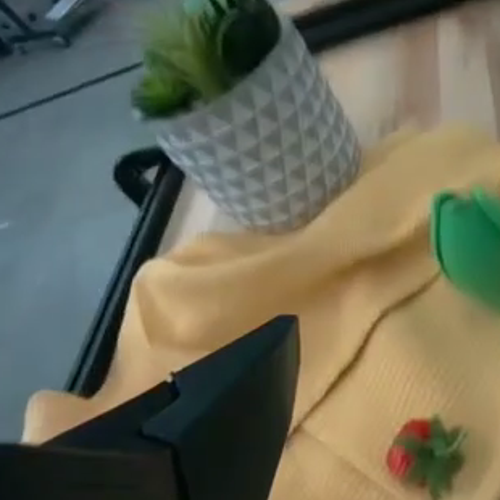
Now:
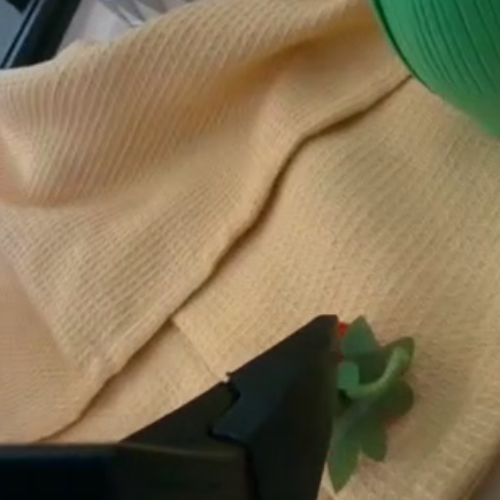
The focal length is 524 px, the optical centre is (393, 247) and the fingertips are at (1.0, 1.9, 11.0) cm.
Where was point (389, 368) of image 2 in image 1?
[458, 440]
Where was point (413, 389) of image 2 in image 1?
[463, 456]
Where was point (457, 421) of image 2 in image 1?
[489, 470]
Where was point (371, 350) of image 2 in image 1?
[444, 434]
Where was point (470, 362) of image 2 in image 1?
[493, 440]
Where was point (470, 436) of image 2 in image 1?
[496, 477]
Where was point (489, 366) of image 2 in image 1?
out of view
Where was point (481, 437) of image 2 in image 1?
out of view
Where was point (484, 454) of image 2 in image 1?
out of view
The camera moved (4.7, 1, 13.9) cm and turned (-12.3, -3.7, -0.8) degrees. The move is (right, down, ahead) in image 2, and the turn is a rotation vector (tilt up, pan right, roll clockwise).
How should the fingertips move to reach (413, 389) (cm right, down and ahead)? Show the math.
In image 1: (463, 456)
Lens distortion: small
Corrected for the turn = (463, 456) rotated by (12.3, 3.7, 0.8) degrees = (491, 337)
Parallax in x = 491 - 413 = 78 px
Pixels from centre = 491 - 393 = 98 px
Depth = (focal length * move right - pixels from centre * move ahead) / parallax = (524 * 4.7 - 98 * 13.9) / 78 = (2462.8 - 1362.2) / 78 = 1100.6 / 78 = 14.1 cm
Right of the camera = (x - centre x) * depth / focal length = (413 - 393) * 14.1 / 524 = 0.5 cm
Down from the camera = (y - centre y) * depth / focal length = (389 - 247) * 14.1 / 524 = 3.8 cm
Offset = (right, down, depth) - fingertips = (0.5, 3.8, 14.1) - (1.0, 1.9, 11.0) = (-0.5, 1.9, 3.1) cm
Is that point where the fingertips would close? no
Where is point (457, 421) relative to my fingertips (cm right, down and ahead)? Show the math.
In image 1: (489, 470)
Lens distortion: small
Corrected for the turn = (489, 470) rotated by (12.3, 3.7, 0.8) degrees = (515, 350)
Parallax in y = 350 - 421 = -71 px
Pixels from centre = 350 - 247 = 103 px
Depth = (focal length * move down - pixels from centre * move ahead) / parallax = (524 * 1 - 103 * 13.9) / (-71) = (524 - 1431.7) / (-71) = -907.7 / (-71) = 12.8 cm
Right of the camera = (x - centre x) * depth / focal length = (457 - 393) * 12.8 / 524 = 1.6 cm
Down from the camera = (y - centre y) * depth / focal length = (421 - 247) * 12.8 / 524 = 4.3 cm
Offset = (right, down, depth) - fingertips = (1.6, 4.3, 12.8) - (1.0, 1.9, 11.0) = (0.6, 2.4, 1.8) cm
Is that point where the fingertips would close? no
